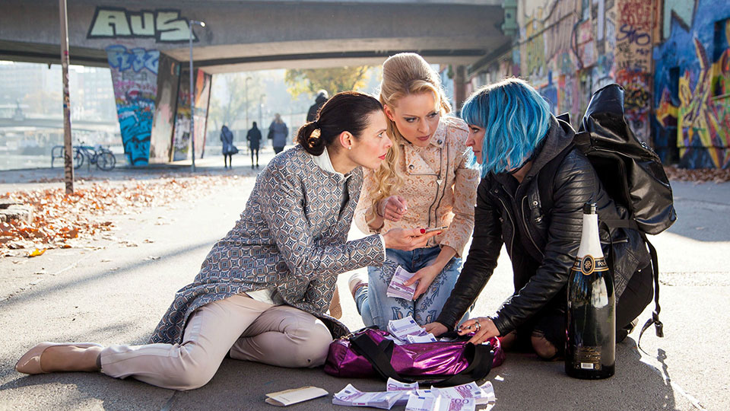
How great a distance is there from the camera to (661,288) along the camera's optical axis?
191 inches

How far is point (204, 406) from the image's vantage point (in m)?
2.83

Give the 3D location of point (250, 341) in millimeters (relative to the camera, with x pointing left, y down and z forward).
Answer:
(609, 722, 3420)

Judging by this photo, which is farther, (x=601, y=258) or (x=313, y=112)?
(x=313, y=112)

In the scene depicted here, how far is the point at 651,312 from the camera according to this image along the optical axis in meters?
4.28

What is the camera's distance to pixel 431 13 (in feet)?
84.9

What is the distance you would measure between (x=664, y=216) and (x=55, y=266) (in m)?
5.40

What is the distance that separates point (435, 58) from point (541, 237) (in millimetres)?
29994

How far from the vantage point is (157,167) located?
87.9ft

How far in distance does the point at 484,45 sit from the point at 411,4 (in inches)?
206

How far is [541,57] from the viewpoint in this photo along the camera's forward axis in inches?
1000

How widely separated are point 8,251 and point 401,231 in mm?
5278

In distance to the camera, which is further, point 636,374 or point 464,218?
point 464,218

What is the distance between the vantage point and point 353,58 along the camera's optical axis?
31156mm

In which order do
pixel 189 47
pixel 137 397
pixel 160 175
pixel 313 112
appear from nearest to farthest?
1. pixel 137 397
2. pixel 313 112
3. pixel 160 175
4. pixel 189 47

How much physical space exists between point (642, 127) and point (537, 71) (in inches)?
335

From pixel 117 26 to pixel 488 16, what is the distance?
49.2 ft

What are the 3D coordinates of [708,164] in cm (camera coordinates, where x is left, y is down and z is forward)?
(-818, -99, 1532)

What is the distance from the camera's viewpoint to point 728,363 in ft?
10.6

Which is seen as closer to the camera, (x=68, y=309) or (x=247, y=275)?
(x=247, y=275)

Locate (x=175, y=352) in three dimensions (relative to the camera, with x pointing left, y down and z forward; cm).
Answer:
(88, 68, 296)

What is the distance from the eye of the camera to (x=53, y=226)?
8.06 m

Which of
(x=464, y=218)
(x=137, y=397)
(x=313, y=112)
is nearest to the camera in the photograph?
(x=137, y=397)
